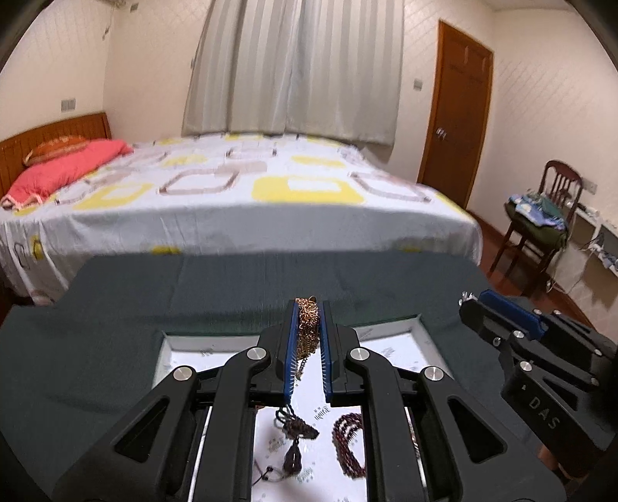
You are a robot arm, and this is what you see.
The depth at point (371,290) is 16.0 inches.
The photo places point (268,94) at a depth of 56.6 inches.
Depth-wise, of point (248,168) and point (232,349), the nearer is point (232,349).
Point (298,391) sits 8.9 inches from the camera.
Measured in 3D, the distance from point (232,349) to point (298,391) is 3.6 inches.
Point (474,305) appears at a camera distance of 4.8 inches.
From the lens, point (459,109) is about 65.3 inches away.
